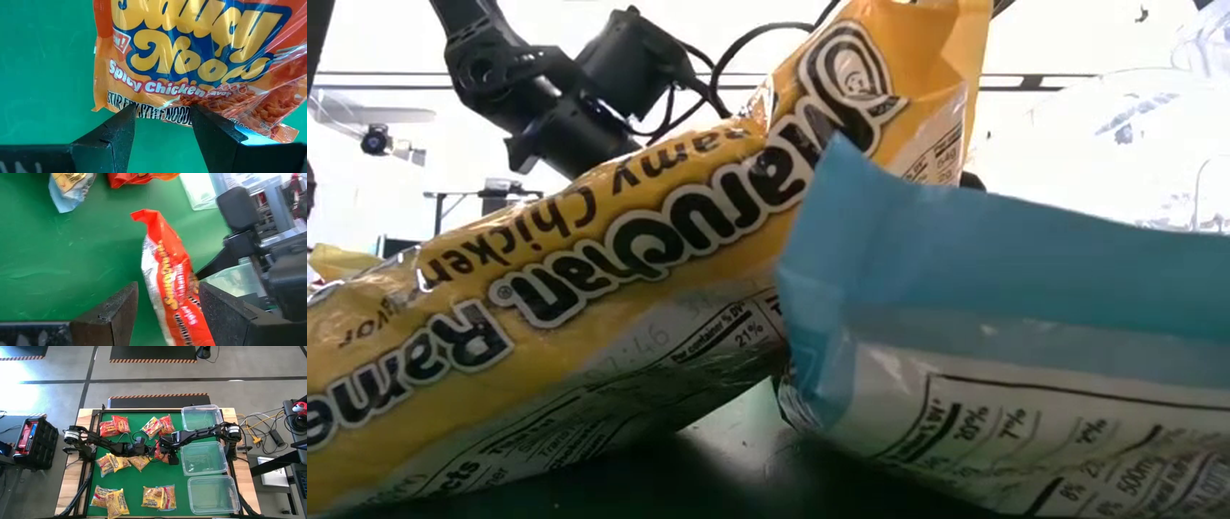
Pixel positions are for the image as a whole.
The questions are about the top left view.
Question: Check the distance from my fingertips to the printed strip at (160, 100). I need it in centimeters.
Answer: approx. 2.0 centimeters

